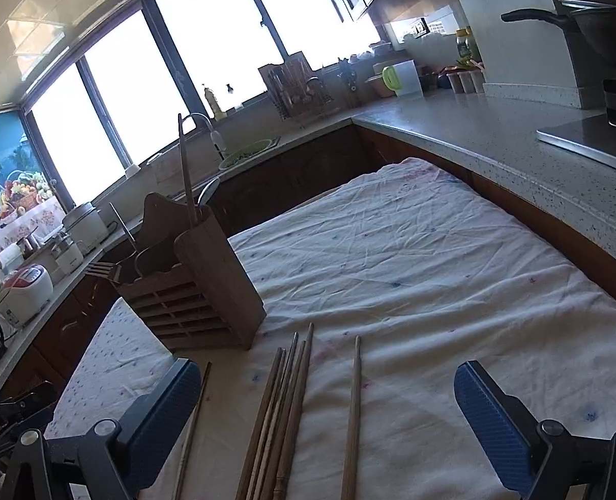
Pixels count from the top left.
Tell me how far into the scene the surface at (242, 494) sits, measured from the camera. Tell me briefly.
Maybe 16.9 centimetres.

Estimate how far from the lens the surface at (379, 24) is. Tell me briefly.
157.3 centimetres or so.

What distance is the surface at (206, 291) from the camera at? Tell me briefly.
Looks like 28.7 centimetres.

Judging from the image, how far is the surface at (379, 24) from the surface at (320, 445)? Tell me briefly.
It's about 214.5 centimetres.

